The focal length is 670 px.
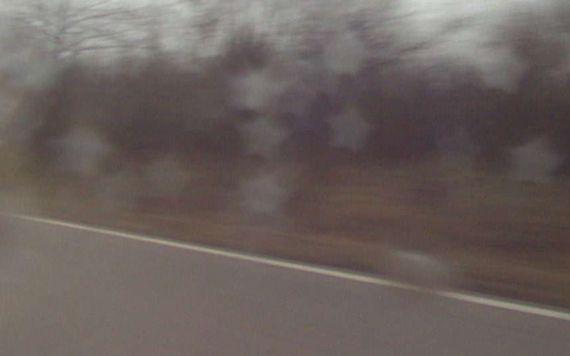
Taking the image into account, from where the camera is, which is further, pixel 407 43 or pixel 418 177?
pixel 407 43

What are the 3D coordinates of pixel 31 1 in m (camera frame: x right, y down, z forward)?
(-8.81, -6.00, 23.04)

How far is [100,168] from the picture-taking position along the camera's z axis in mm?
16154

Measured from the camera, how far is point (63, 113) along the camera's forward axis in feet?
61.5

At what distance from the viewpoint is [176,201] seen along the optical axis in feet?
42.7

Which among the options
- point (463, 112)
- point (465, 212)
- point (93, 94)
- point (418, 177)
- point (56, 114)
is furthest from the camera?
point (56, 114)

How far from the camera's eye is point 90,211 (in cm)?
1264

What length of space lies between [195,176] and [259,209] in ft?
9.33

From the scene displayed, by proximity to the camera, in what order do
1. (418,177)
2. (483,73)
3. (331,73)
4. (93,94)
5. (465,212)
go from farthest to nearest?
(93,94) → (331,73) → (483,73) → (418,177) → (465,212)

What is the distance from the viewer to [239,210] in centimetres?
1155

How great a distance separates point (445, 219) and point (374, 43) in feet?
14.5

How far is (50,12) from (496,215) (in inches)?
679

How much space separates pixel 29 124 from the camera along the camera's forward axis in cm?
1995

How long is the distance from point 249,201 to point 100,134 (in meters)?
8.01

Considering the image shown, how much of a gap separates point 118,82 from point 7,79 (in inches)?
369

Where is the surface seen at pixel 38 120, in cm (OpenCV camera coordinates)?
(-729, -167, 1995)

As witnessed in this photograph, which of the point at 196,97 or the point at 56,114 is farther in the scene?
the point at 56,114

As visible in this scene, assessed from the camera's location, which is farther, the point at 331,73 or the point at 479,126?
the point at 331,73

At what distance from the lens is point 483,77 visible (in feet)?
34.8

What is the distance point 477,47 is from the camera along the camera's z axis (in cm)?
1168

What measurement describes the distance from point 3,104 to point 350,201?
15.5m

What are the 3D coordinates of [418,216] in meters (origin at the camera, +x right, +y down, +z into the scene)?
(1.89, 0.52, 9.43)

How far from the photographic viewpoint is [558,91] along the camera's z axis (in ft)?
31.0
